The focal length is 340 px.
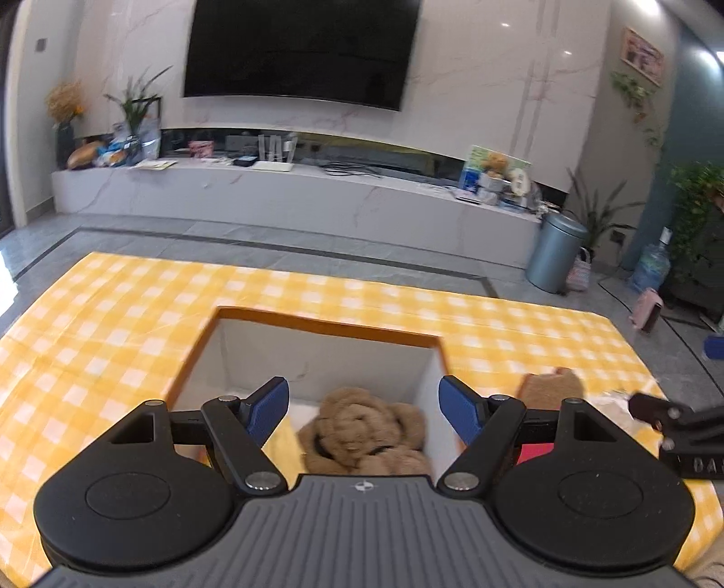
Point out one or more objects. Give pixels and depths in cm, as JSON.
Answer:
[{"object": "brown plush bear", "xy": [364, 432], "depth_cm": 28.0}, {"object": "yellow checked table", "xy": [113, 326], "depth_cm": 38.9}, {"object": "orange-rimmed box", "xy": [326, 324], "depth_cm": 30.9}]

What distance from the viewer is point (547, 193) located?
1839mm

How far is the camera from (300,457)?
27.2 cm

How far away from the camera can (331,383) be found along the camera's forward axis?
0.344 meters

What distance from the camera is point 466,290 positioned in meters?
1.511

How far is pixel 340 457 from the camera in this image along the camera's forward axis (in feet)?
0.923

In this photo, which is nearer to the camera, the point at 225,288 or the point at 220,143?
the point at 225,288

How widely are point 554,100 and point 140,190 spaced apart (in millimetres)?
2470

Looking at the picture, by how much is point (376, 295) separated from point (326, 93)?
1.397 metres

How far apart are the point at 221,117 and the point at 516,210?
1.767 metres

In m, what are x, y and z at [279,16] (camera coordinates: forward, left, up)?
(1.211, 0.422, 1.441)

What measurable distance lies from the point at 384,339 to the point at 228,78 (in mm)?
1780

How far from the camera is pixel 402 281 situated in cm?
148.1

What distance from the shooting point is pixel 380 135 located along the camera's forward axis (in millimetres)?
1691

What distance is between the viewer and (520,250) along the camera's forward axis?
1786 millimetres

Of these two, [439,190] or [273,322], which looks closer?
[273,322]

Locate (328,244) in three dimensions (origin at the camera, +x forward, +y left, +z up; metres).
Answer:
(1.661, 0.175, 0.287)

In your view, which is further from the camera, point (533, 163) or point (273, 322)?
point (533, 163)
